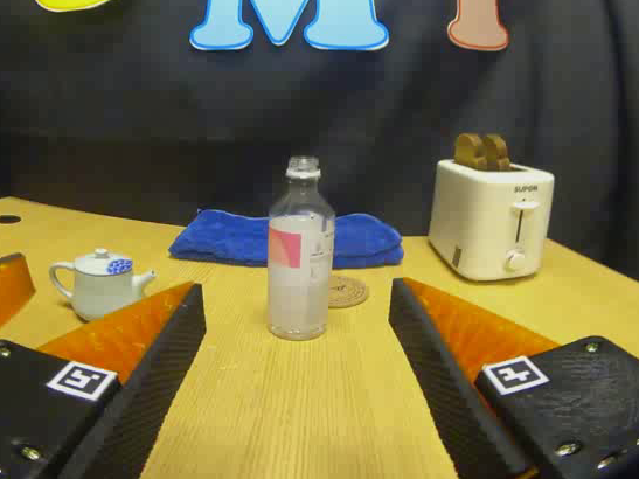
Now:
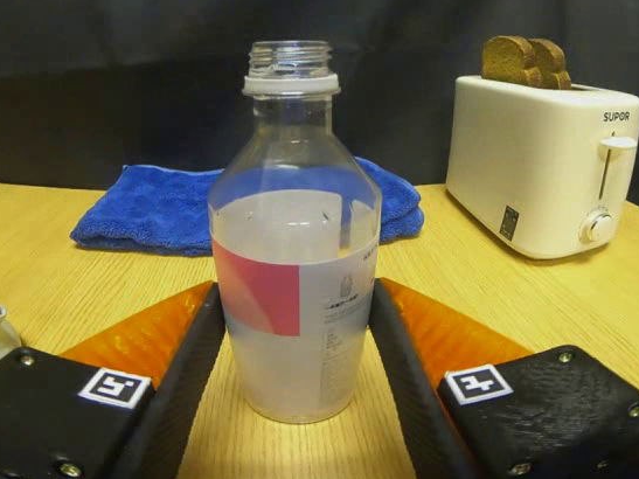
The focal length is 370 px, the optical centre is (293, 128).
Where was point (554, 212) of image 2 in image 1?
[483, 250]
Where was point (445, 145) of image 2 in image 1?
[430, 206]
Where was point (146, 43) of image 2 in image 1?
[224, 126]
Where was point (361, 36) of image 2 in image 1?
[375, 131]
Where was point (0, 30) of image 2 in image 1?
[108, 100]
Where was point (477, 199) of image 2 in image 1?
[441, 241]
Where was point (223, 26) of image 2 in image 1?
[278, 119]
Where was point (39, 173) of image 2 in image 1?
[128, 208]
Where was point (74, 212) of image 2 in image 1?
[162, 237]
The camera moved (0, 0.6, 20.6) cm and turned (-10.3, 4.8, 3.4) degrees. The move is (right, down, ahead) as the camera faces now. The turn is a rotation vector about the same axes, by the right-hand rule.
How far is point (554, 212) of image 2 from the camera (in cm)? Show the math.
Match in image 1: (483, 250)
Lens distortion: too large to triangulate
Estimated depth ≈ 24.2 cm
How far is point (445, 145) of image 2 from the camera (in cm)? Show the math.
Match in image 1: (430, 206)
Lens distortion: too large to triangulate
Estimated depth ≈ 48.8 cm
